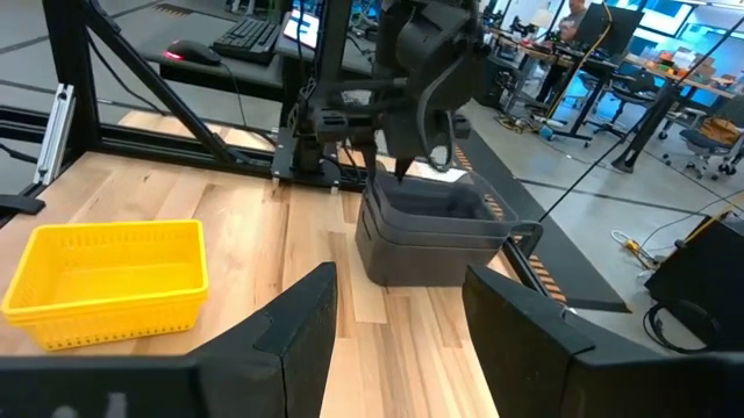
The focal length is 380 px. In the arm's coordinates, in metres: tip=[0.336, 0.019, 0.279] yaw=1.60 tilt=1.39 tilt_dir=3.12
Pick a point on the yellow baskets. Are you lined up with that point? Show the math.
Yellow baskets: at (111, 279)
Spot straight below the gripper: below the image
Gap right in the image ≈ -0.240 m
Gap up in the image ≈ 0.234 m
Image right, in the arm's axes = (cos(yaw), sin(yaw)) = (cos(1.60), sin(1.60)) = (-0.029, 1.000)
Image up, in the arm's axes = (-sin(yaw), cos(yaw)) = (-1.000, -0.029)
Move = gap right * image right + gap up * image up = -0.240 * (-0.029, 1.000) + 0.234 * (-1.000, -0.029) = (-0.227, -0.247) m
Target = tip + move = (0.336, 0.019) + (-0.227, -0.247) = (0.109, -0.228) m
Length of the move = sqrt((-0.227)^2 + (-0.247)^2) = 0.335 m
Lined up (within 0.02 m)? 0.335 >= 0.02, so no
